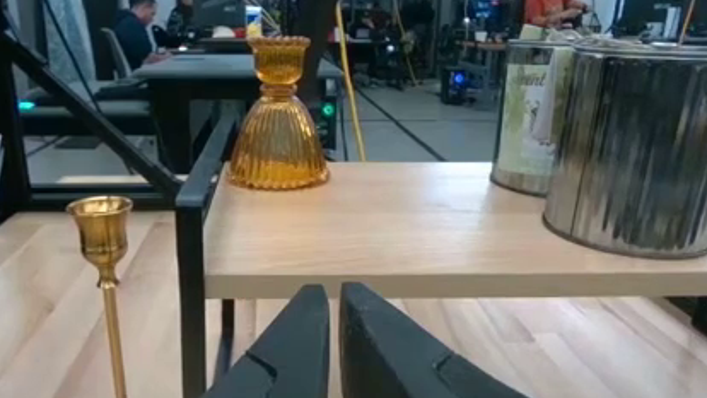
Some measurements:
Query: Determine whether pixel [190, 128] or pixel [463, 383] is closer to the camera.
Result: pixel [463, 383]
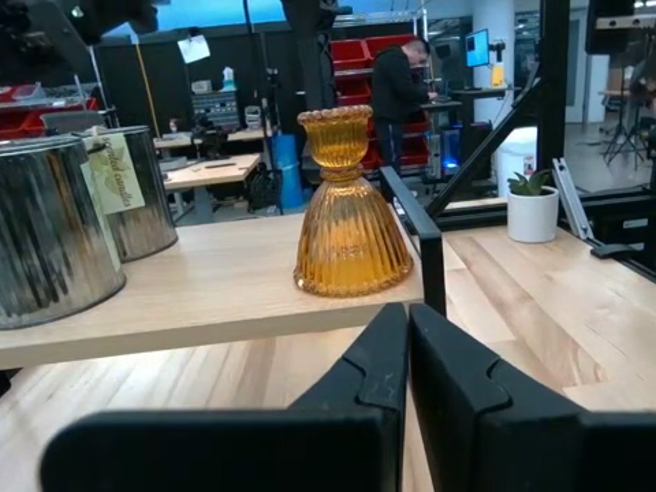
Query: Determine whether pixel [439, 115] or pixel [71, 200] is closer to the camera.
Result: pixel [71, 200]
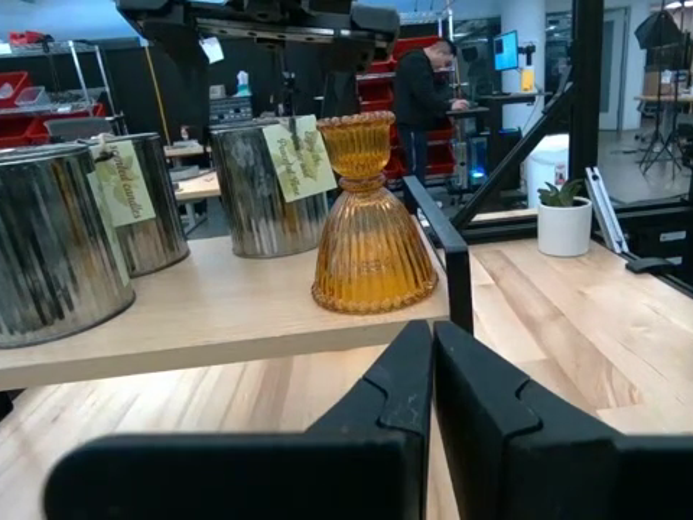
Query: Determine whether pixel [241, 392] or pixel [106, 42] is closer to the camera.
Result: pixel [241, 392]
